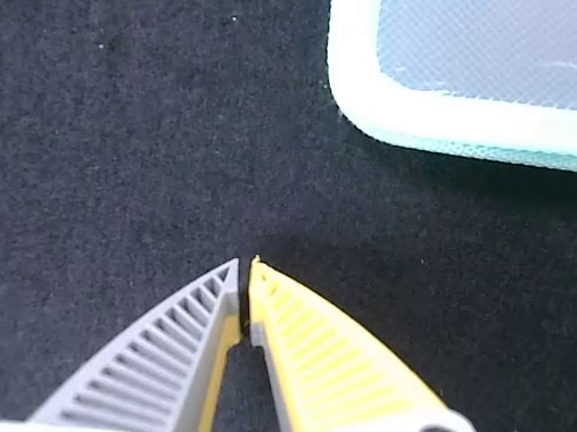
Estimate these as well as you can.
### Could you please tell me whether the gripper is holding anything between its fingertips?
No, there is nothing held between the fingertips.

### depth of the pouch near column 511, row 24
(Unit: millimetres) Number only.
140

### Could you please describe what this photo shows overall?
A dark, felt-like surface fills most of the view, with a few tiny pale specks on it. In the upper right is part of an item with a pale teal-white rounded border and a greyish mesh-like middle. Two ribbed gripper fingers, one grey and one yellow, reach in from the bottom.

### At what distance from the camera does the surface at column 29, row 237 appear? (Unit: millimetres) Number only.
139

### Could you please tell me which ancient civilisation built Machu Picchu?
Machu Picchu was built by the Inca in the fifteenth century.

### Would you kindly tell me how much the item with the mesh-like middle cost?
Sorry, the photo can't show its price.

